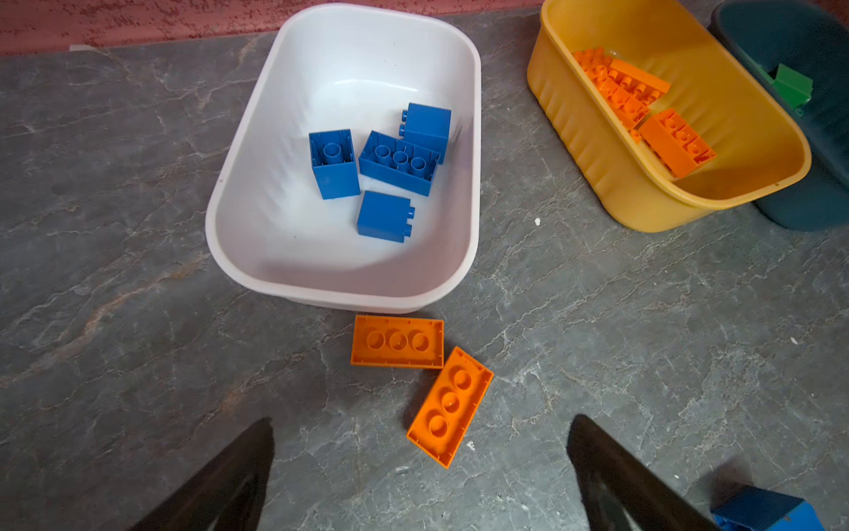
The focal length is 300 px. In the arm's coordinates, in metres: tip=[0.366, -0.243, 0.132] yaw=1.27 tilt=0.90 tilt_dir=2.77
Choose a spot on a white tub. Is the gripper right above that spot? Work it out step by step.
White tub: pixel (355, 61)
Going straight down, the gripper lands at: (403, 422)
Gap right in the picture ~ -0.052 m
Gap up in the picture ~ 0.293 m
Picture right, in the arm's axes = (cos(yaw), sin(yaw)) = (cos(1.27), sin(1.27)) = (0.296, 0.955)
Picture up, in the arm's axes = (-sin(yaw), cos(yaw)) = (-0.955, 0.296)
Move = gap right * picture right + gap up * picture up = -0.052 * (0.296, 0.955) + 0.293 * (-0.955, 0.296) = (-0.295, 0.037) m
Target = tip + move = (0.366, -0.243) + (-0.295, 0.037) = (0.071, -0.206) m
Distance to move = sqrt((-0.295)**2 + 0.037**2) = 0.297 m
Lined up (within 0.02 m)? 0.297 >= 0.02, so no
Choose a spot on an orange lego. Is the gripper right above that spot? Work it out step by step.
Orange lego: pixel (449, 408)
Going straight down, the gripper lands at: (403, 422)
Gap right in the picture ~ 0.030 m
Gap up in the picture ~ 0.007 m
Picture right, in the arm's axes = (cos(yaw), sin(yaw)) = (cos(1.27), sin(1.27)) = (0.296, 0.955)
Picture up, in the arm's axes = (-sin(yaw), cos(yaw)) = (-0.955, 0.296)
Move = gap right * picture right + gap up * picture up = 0.030 * (0.296, 0.955) + 0.007 * (-0.955, 0.296) = (0.002, 0.031) m
Target = tip + move = (0.366, -0.243) + (0.002, 0.031) = (0.368, -0.212) m
Distance to move = sqrt(0.002**2 + 0.031**2) = 0.031 m
Lined up (within 0.02 m)? 0.031 >= 0.02, so no
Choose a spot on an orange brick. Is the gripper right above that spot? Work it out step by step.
Orange brick: pixel (676, 142)
Going straight down, the gripper lands at: (403, 422)
Gap right in the picture ~ 0.262 m
Gap up in the picture ~ 0.225 m
Picture right, in the arm's axes = (cos(yaw), sin(yaw)) = (cos(1.27), sin(1.27)) = (0.296, 0.955)
Picture up, in the arm's axes = (-sin(yaw), cos(yaw)) = (-0.955, 0.296)
Move = gap right * picture right + gap up * picture up = 0.262 * (0.296, 0.955) + 0.225 * (-0.955, 0.296) = (-0.137, 0.317) m
Target = tip + move = (0.366, -0.243) + (-0.137, 0.317) = (0.229, 0.074) m
Distance to move = sqrt((-0.137)**2 + 0.317**2) = 0.345 m
Lined up (within 0.02 m)? 0.345 >= 0.02, so no
